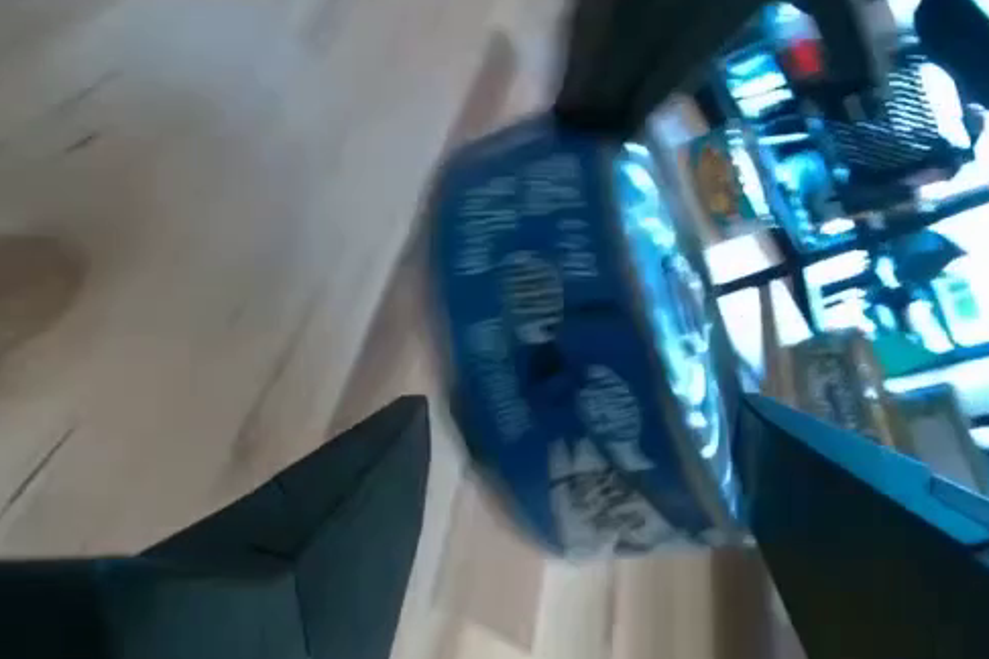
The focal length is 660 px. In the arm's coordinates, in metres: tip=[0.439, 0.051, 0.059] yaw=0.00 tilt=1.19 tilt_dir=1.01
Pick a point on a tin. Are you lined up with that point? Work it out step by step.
Tin: at (574, 356)
Where the gripper would land, going straight down: (324, 494)
Error right in the image ≈ -0.021 m (measured in the arm's xy plane; from this camera angle, the point appears right of the landing spot)
Error up in the image ≈ 0.000 m
Image right, in the arm's axes = (cos(yaw), sin(yaw)) = (cos(0.00), sin(0.00)) = (1.000, 0.000)
Image up, in the arm's axes = (-sin(yaw), cos(yaw)) = (0.000, 1.000)
Move = error right × image right + error up × image up = -0.021 × (1.000, 0.000) + 0.000 × (0.000, 1.000) = (-0.021, 0.000) m
New position = tip + move = (0.439, 0.051) + (-0.021, 0.000) = (0.418, 0.051) m
Length of the move = √((-0.021)² + 0.000²) = 0.021 m
Lined up (within 0.02 m)? 0.021 ≥ 0.02, so no
